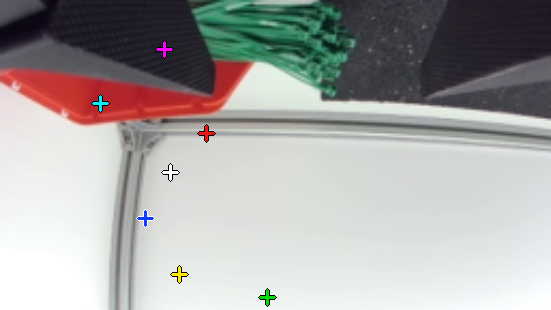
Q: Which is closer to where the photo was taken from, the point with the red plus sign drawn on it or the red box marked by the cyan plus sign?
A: red box marked by the cyan plus sign
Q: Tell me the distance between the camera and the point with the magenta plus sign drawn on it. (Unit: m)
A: 0.079
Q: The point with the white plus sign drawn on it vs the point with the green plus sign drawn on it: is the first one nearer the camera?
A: No
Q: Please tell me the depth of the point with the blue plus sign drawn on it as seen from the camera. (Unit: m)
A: 0.647
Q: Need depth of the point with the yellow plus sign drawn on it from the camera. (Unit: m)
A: 0.607
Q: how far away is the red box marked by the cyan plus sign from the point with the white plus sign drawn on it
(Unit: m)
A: 0.328
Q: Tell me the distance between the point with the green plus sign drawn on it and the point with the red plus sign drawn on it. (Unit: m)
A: 0.333
